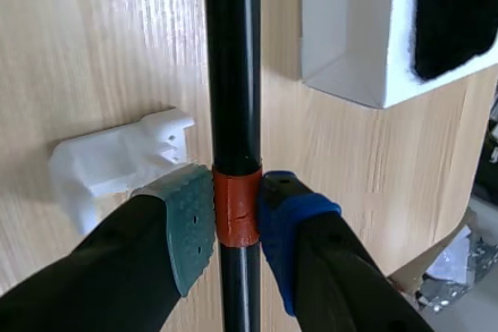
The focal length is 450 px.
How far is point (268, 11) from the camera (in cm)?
29.4
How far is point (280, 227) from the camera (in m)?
0.098
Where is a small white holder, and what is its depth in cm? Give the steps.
Pixel: (116, 160)
Opposite edges: (58, 199), (181, 112)
Size in pixels = sqrt((181 - 58)**2 + (199 - 112)**2) = 151 px
True size ~ 8.3 cm
Distance from the camera = focal length * true size / size in pixels = 450 * 8.3 / 151 = 24.7 cm
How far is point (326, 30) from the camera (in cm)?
29.8
